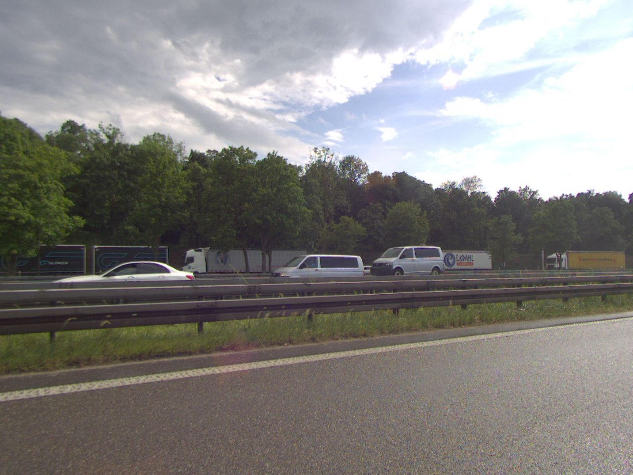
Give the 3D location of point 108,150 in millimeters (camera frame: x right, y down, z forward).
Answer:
(-27910, -11168, 59420)

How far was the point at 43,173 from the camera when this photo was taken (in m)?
30.5

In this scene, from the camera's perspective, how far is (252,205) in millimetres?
38940

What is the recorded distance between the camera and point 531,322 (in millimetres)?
9904

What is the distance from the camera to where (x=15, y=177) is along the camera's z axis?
29.6m

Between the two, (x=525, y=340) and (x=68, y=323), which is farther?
(x=525, y=340)

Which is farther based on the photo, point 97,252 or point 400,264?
point 97,252

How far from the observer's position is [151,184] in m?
36.5

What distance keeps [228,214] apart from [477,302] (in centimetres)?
3256

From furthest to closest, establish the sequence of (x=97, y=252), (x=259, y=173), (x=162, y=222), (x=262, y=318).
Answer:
(x=97, y=252), (x=259, y=173), (x=162, y=222), (x=262, y=318)

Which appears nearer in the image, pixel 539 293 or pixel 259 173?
pixel 539 293

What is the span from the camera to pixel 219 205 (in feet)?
136

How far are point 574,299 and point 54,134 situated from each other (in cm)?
7485

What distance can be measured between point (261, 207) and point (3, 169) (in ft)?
59.4

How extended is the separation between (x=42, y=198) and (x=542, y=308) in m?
30.9

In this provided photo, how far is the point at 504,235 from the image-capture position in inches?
2226

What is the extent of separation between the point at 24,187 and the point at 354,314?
2929 cm

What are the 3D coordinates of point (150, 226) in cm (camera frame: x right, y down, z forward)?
(-1426, -91, 3775)

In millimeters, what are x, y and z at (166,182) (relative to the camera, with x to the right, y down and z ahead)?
(-12837, -4518, 37751)

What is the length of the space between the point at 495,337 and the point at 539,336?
84cm

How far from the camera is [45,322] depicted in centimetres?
569

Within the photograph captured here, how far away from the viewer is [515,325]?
27.4 ft

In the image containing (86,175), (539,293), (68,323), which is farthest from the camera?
(86,175)
